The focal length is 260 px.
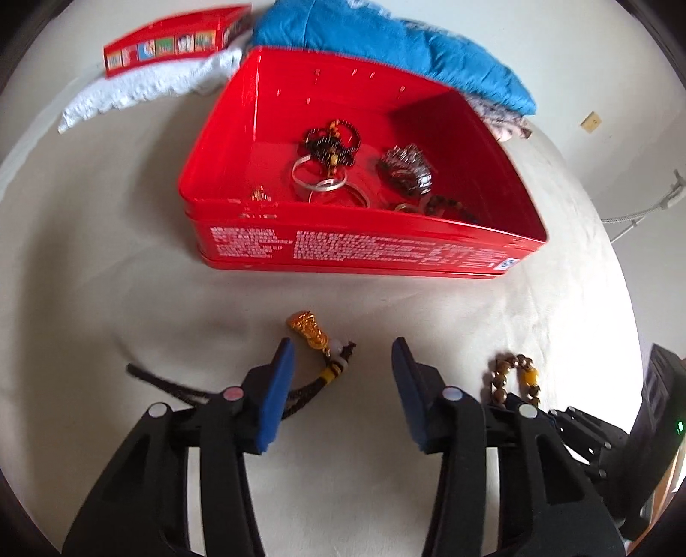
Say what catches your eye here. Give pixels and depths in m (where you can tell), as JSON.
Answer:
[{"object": "small red box", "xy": [171, 43]}, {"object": "gold charm", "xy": [307, 328], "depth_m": 0.151}, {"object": "blue quilt", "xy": [386, 38]}, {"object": "open red tin", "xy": [355, 253], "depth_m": 0.152}, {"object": "dark braided cord bracelet", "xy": [329, 374]}, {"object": "white lace cloth", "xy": [142, 89]}]

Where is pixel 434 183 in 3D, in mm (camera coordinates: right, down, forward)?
(92, -100, 244)

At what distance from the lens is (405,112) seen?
0.915ft

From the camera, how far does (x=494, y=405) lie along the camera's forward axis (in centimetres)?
16.1

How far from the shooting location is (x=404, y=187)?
8.66 inches

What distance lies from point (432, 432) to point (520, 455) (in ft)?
0.095

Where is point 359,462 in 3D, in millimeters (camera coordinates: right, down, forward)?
(9, 107, 129)

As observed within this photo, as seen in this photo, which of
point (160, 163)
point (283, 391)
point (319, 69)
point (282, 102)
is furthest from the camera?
point (282, 102)

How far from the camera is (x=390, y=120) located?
0.278 meters

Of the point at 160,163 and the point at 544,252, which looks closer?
the point at 160,163

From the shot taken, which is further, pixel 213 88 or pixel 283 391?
pixel 213 88

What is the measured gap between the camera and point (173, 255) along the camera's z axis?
0.150 m

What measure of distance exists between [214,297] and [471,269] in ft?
0.602

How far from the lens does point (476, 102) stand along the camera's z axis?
305 millimetres

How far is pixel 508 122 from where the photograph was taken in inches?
13.39

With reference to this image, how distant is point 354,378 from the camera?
0.492 feet

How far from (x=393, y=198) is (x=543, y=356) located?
212 millimetres

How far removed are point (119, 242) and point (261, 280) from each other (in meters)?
0.119
